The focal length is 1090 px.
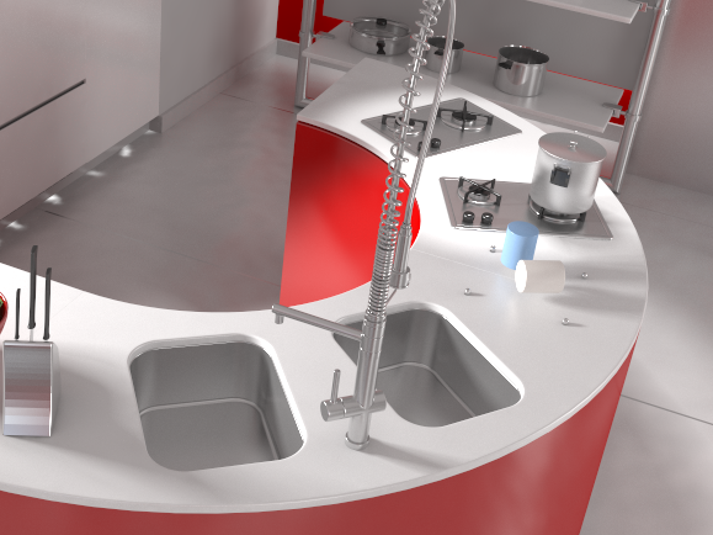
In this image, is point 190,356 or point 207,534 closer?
point 207,534

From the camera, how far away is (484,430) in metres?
2.25

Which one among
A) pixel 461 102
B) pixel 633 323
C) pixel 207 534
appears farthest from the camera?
pixel 461 102

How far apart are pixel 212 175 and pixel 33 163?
871 millimetres

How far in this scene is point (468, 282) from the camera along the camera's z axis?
2.72 m

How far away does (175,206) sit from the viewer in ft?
15.2

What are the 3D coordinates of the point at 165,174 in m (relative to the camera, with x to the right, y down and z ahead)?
(-0.85, -0.42, 4.88)

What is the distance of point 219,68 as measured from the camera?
18.5ft

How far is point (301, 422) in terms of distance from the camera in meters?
2.21

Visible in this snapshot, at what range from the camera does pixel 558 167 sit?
2943mm

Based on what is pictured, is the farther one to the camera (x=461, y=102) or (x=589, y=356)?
(x=461, y=102)

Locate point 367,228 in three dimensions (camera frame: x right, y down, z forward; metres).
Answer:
(0.04, -0.12, 3.46)

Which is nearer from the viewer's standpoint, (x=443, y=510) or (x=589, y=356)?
(x=443, y=510)

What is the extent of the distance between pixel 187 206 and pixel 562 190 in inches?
83.4

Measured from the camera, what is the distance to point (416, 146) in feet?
11.0

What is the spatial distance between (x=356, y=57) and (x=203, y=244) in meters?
1.37

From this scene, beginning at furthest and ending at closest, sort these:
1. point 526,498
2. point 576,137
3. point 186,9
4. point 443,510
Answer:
point 186,9 > point 576,137 > point 526,498 > point 443,510

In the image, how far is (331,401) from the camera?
6.83 ft

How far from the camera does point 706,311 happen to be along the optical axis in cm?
441

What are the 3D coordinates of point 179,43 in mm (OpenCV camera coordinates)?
(-842, -1062, 5153)

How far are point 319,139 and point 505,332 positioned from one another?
1164 mm

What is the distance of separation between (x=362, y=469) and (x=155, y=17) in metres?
3.28

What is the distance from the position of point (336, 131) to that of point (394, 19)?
87.2 inches
